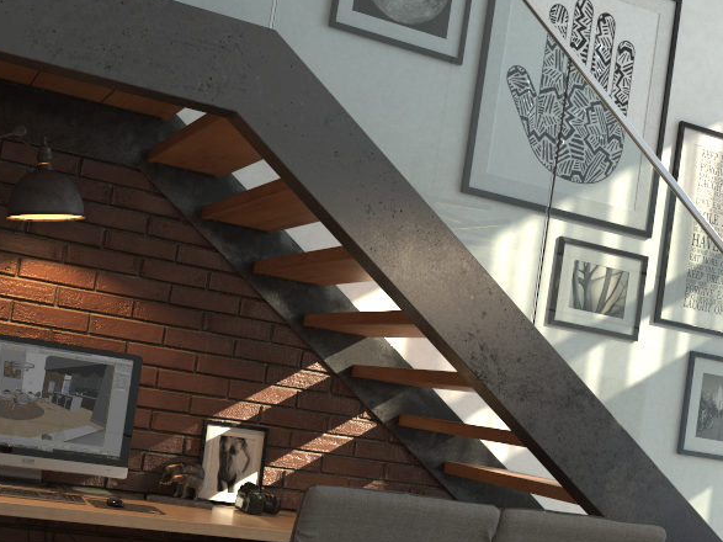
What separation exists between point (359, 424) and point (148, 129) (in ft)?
4.90

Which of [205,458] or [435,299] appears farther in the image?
[205,458]

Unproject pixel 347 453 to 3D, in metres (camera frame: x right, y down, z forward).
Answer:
(-0.06, 0.77, 4.58)

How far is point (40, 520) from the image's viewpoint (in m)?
4.03

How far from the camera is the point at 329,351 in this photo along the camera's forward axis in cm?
455

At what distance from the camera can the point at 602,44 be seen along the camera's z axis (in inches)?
205

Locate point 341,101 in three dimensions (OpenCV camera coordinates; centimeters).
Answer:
(-6, -52, 336)

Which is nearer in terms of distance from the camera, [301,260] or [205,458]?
[301,260]

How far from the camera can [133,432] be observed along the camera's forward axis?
13.8 feet

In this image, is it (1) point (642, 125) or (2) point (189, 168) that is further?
(1) point (642, 125)

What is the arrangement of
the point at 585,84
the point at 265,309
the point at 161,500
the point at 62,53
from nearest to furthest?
the point at 62,53, the point at 585,84, the point at 161,500, the point at 265,309

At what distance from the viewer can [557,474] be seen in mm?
3642

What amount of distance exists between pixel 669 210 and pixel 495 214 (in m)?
0.71

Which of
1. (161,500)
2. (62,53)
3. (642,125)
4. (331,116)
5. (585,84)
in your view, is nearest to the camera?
(62,53)

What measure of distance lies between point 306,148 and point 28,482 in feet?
5.62

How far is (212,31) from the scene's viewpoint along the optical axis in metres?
3.15

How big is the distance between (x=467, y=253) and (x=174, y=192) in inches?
54.3

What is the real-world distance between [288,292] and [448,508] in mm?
1511

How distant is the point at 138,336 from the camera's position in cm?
422

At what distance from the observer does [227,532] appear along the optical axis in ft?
12.2

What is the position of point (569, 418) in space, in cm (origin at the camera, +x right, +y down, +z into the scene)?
(68, 49, 360)

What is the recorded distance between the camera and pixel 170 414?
4.26m

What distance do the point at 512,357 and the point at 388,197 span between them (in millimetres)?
665
